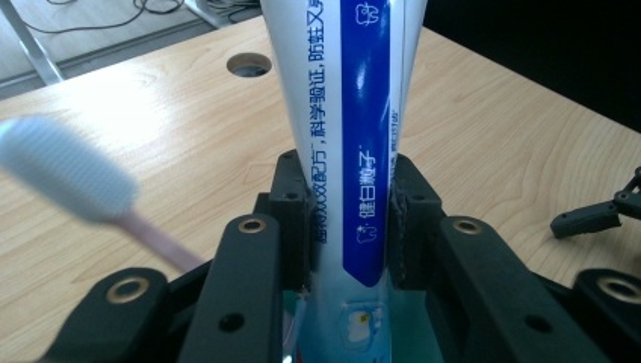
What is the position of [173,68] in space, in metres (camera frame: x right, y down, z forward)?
(-0.155, -0.119, 0.343)

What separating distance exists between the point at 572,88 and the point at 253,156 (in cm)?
51.4

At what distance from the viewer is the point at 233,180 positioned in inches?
10.25

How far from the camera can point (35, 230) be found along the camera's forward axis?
0.720 feet

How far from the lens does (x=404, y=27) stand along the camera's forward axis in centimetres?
7.7

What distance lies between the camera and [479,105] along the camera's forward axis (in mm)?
352

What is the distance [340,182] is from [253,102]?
261mm

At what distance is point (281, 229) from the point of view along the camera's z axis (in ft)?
0.27

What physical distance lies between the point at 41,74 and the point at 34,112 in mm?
1172

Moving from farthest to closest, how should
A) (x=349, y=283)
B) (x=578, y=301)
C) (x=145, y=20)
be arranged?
(x=145, y=20)
(x=349, y=283)
(x=578, y=301)

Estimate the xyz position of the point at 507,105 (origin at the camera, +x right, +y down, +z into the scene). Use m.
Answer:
(0.205, -0.084, 0.358)

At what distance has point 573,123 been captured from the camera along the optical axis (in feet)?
1.15

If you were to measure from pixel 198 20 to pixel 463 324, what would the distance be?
1.83 meters

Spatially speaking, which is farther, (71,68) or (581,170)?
(71,68)

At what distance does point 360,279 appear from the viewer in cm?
9.0

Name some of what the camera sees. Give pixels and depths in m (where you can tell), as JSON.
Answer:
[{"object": "toothbrush", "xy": [68, 174]}, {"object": "toothpaste tube", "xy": [362, 136], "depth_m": 0.080}]

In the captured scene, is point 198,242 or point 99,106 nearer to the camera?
point 198,242

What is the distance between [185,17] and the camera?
62.23 inches
